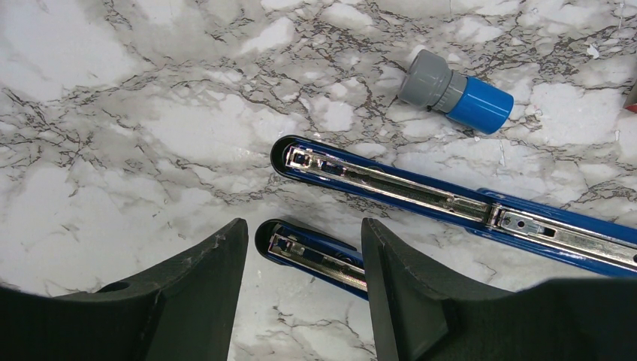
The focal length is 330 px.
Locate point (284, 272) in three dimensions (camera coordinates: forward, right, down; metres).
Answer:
(0.237, -0.027, 0.064)

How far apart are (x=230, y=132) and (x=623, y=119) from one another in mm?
265

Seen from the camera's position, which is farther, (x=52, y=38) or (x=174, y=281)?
(x=52, y=38)

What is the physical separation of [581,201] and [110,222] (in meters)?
0.338

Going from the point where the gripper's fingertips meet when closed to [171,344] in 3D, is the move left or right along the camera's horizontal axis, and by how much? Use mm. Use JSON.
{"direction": "left", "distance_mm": 26}

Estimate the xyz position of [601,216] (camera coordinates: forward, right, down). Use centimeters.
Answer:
(21.7, 18.9, 2.2)

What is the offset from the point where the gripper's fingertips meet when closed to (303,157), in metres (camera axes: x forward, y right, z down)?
(0.055, -0.004, -0.036)

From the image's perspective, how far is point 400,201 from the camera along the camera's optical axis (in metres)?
0.203

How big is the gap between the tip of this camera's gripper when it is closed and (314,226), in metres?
0.084

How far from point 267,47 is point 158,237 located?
0.161m

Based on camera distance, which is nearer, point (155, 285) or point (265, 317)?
point (155, 285)

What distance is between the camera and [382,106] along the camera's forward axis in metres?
0.224

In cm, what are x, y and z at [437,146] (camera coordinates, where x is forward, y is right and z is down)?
(22.2, 7.9, -2.6)

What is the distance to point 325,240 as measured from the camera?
0.724 feet

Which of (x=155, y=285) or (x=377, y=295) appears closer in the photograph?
(x=155, y=285)

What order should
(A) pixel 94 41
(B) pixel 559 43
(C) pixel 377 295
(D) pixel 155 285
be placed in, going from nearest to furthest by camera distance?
(D) pixel 155 285 → (C) pixel 377 295 → (B) pixel 559 43 → (A) pixel 94 41

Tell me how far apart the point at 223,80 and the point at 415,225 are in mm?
170

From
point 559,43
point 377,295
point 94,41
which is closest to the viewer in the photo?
point 377,295

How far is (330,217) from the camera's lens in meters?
0.231

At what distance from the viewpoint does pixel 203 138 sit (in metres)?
0.235

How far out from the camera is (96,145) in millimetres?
242

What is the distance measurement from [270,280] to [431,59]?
183mm

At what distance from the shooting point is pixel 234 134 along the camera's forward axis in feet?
0.764

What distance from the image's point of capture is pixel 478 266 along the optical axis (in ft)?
0.740

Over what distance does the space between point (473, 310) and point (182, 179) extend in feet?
0.755

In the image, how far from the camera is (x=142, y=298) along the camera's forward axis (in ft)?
0.198

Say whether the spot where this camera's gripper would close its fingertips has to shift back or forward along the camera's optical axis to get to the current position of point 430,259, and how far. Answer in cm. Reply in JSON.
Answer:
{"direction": "back", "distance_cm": 5.3}
